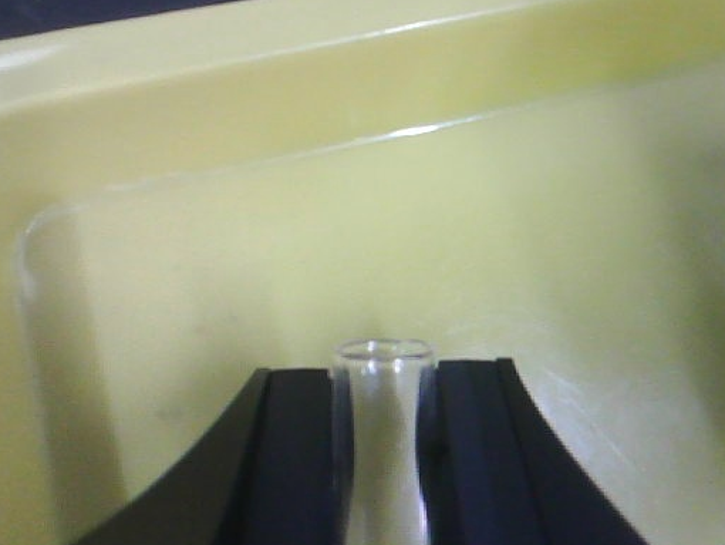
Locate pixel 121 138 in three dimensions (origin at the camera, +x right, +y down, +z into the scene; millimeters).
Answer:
(-56, -31, 166)

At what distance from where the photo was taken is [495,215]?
19.4 centimetres

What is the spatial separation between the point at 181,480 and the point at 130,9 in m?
0.156

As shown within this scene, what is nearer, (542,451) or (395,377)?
(542,451)

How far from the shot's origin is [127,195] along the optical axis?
0.182 meters

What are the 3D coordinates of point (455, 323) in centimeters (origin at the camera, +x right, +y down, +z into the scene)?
(2.5, 1.4, 18.5)

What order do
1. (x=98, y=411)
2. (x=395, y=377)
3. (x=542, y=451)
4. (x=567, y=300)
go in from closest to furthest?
(x=542, y=451) → (x=395, y=377) → (x=98, y=411) → (x=567, y=300)

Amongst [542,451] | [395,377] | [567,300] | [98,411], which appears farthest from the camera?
[567,300]

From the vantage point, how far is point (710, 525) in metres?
0.177

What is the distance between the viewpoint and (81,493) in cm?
15.8

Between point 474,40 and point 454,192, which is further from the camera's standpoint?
point 454,192

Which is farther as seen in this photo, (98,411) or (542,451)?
(98,411)

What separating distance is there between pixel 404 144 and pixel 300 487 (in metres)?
0.129

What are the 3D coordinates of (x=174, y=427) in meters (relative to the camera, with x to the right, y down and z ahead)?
(-0.045, 0.037, 0.172)

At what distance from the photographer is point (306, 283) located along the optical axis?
18.3 centimetres

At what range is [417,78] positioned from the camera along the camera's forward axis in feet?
0.584

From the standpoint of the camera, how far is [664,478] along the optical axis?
178mm

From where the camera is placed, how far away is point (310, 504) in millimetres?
79

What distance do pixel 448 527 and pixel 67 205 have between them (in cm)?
13.3

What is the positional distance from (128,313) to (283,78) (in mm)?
69

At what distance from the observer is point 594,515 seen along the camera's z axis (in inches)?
2.97

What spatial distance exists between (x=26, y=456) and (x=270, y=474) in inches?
3.59

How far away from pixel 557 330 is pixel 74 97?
0.131 metres
